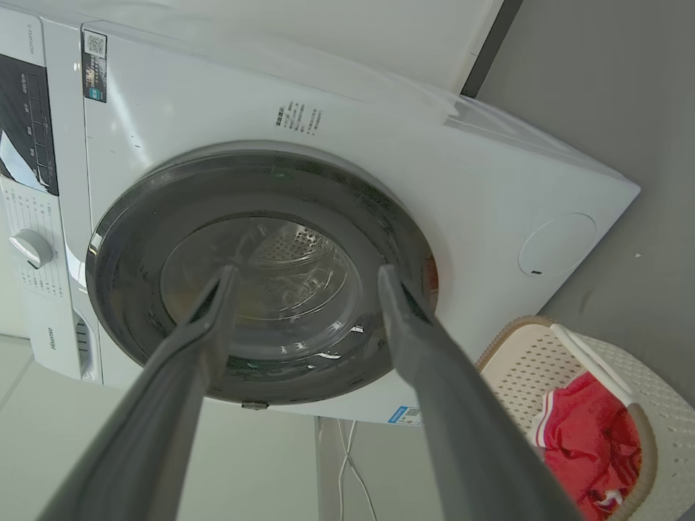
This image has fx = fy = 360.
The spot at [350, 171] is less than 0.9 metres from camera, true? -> Yes
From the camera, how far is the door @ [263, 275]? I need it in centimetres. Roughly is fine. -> 58 centimetres
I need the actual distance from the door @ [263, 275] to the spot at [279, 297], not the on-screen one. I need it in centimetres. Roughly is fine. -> 6 centimetres
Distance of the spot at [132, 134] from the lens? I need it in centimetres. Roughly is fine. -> 37 centimetres
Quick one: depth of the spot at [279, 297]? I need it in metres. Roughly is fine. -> 0.62 metres
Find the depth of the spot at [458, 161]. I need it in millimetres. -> 448 millimetres
